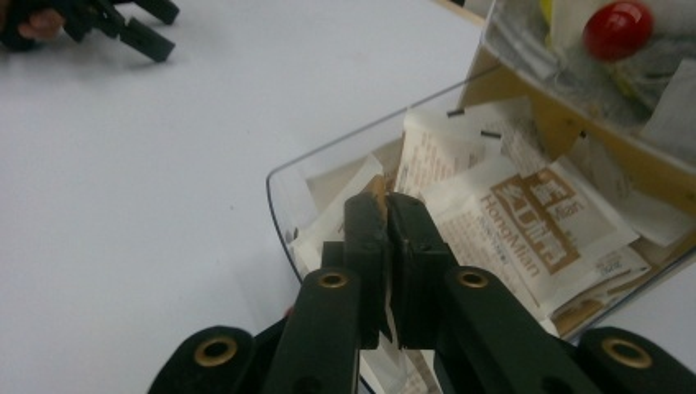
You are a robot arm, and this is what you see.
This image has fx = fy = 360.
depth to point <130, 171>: 23.7 centimetres
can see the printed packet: Y
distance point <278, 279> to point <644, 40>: 17.9 centimetres
